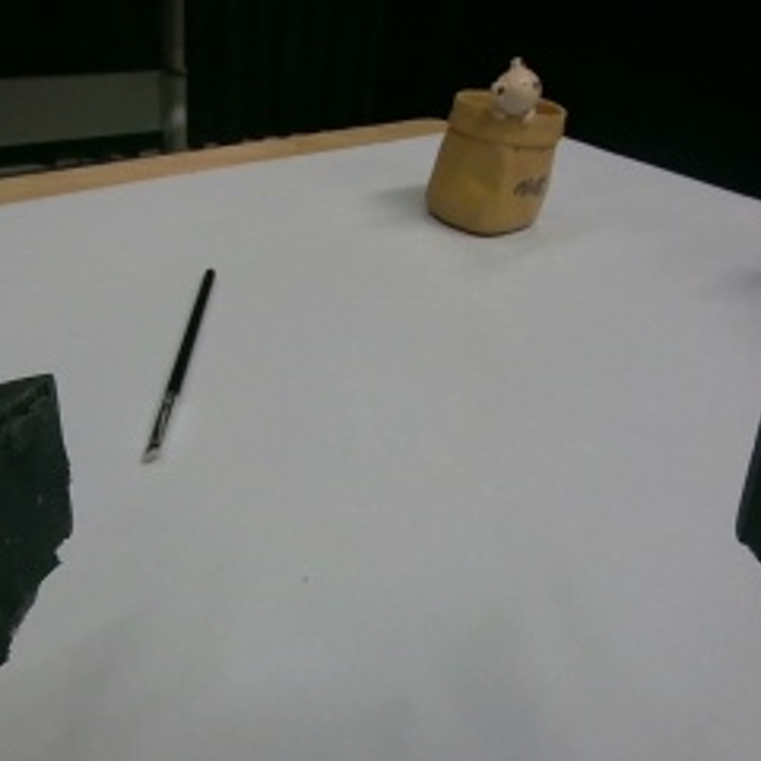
Q: Along the viewing direction, how far away is the thin black pen?
A: 0.347 m
Q: Not the length, the width: how wide is the tan sack-shaped pot?
A: 0.072 m
Q: For the log: distance between the tan sack-shaped pot at [496, 156] and the thin black pen at [207, 283]?
A: 0.203 m
